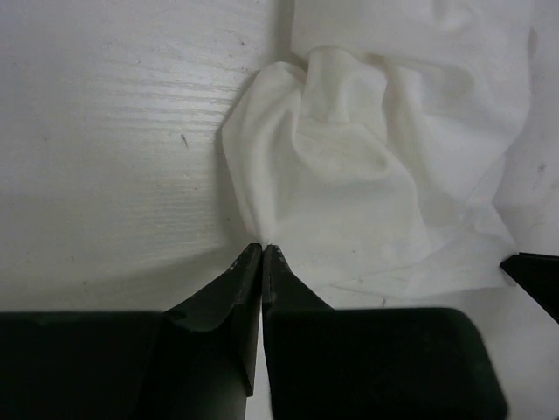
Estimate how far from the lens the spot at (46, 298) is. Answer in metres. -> Roughly 0.128 m
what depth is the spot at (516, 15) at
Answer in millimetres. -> Roughly 187 mm
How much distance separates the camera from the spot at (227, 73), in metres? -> Roughly 0.149 m
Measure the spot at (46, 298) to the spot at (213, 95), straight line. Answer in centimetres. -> Roughly 10.5 cm
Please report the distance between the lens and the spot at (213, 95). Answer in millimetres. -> Roughly 148 mm
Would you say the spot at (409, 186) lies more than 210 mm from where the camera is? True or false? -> False
